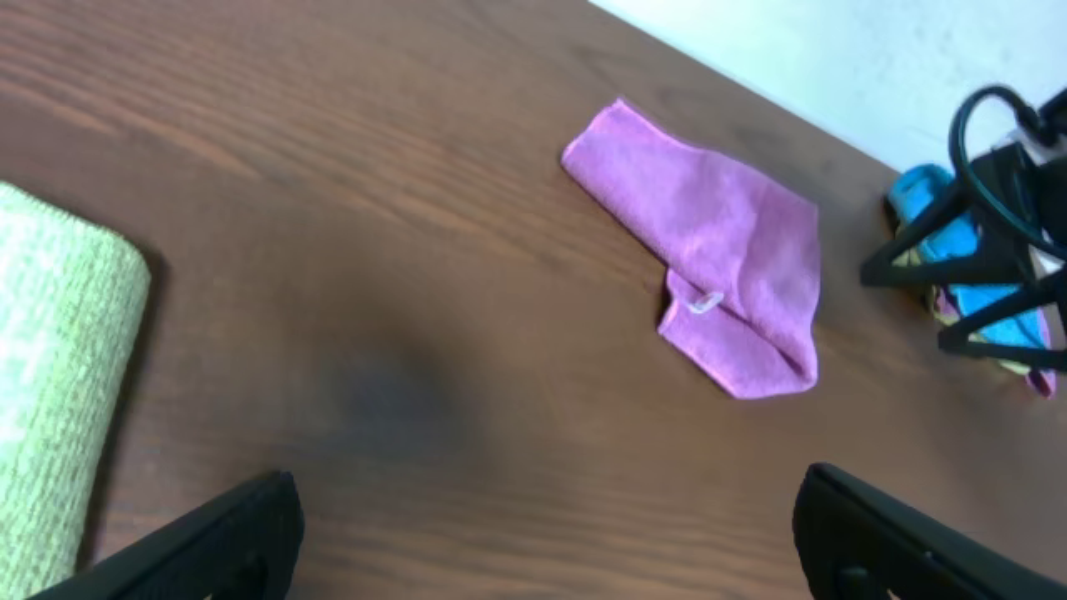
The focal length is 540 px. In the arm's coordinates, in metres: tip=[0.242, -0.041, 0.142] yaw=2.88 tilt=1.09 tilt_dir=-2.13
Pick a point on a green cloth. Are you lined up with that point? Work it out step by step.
Green cloth: at (72, 267)
Going straight down, the gripper lands at: (341, 567)
Error right in the image ~ -0.111 m
Error up in the image ~ 0.079 m
Image right, in the arm's axes = (cos(yaw), sin(yaw)) = (cos(2.88), sin(2.88)) = (-0.966, 0.259)
Image up, in the arm's axes = (-sin(yaw), cos(yaw)) = (-0.259, -0.966)
Move = error right * image right + error up * image up = -0.111 * (-0.966, 0.259) + 0.079 * (-0.259, -0.966) = (0.087, -0.105) m
Target = tip + move = (0.242, -0.041) + (0.087, -0.105) = (0.329, -0.146) m
Distance to move = sqrt(0.087**2 + (-0.105)**2) = 0.136 m
Lined up (within 0.02 m)? 0.136 >= 0.02, so no
